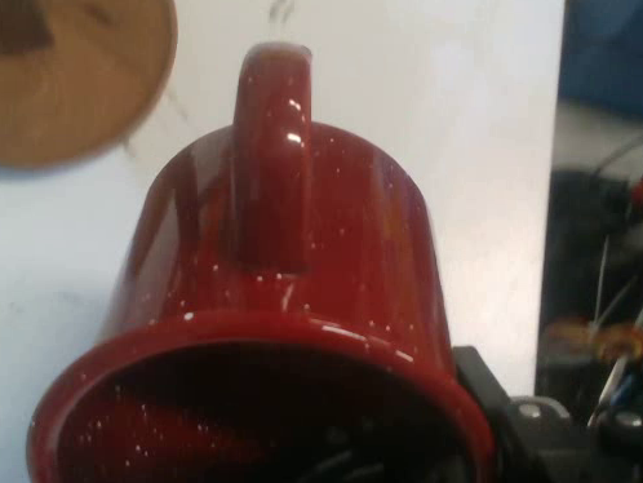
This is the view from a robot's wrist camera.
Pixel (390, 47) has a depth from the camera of 416 mm.
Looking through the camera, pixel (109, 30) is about 384 mm away.
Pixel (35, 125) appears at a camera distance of 370 mm.
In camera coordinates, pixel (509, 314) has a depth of 397 mm.
